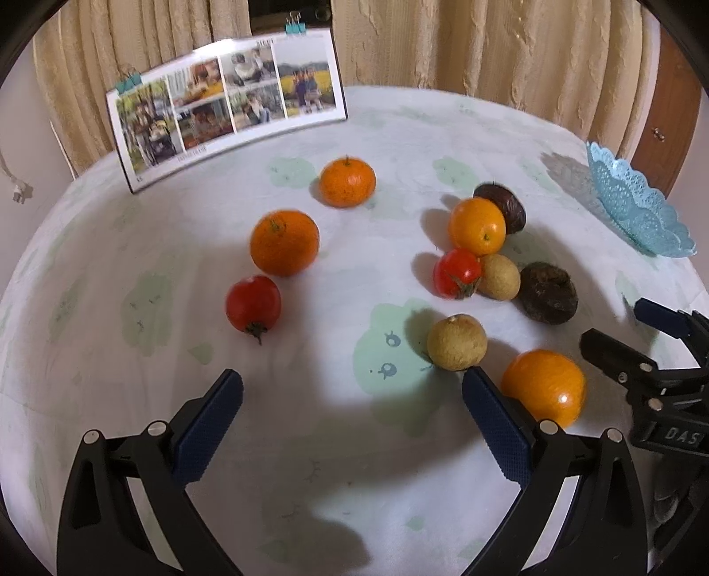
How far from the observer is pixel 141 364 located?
11.8 cm

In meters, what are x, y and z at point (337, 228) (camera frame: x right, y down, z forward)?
(-0.009, -0.043, 0.178)

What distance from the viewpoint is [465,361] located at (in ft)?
0.348

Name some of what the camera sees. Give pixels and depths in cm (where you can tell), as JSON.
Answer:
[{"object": "cherry tomato", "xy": [457, 273], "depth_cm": 12.8}, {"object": "photo calendar", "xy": [226, 111], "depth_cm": 24.3}, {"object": "dark brown water chestnut", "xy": [548, 298]}, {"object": "big orange", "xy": [544, 387], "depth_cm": 8.3}, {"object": "tan longan", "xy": [457, 342], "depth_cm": 10.7}, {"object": "mandarin", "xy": [284, 243], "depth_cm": 13.4}]

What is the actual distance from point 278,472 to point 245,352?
60 millimetres

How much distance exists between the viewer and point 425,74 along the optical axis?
45.4cm

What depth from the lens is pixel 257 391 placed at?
11.5cm

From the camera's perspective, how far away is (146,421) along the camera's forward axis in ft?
0.326

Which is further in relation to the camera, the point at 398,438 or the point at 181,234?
the point at 181,234

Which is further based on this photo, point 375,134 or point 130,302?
point 375,134

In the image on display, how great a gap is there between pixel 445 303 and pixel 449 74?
70.5cm

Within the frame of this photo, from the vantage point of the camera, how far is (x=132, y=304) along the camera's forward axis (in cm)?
14.2

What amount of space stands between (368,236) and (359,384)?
96 mm

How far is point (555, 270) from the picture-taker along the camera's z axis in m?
0.126

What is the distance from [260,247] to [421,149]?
217 mm

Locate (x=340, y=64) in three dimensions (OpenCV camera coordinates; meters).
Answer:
(-0.026, -0.526, 0.467)

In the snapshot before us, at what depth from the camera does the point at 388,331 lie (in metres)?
0.133

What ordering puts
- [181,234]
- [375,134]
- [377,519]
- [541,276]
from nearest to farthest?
[377,519] → [541,276] → [181,234] → [375,134]
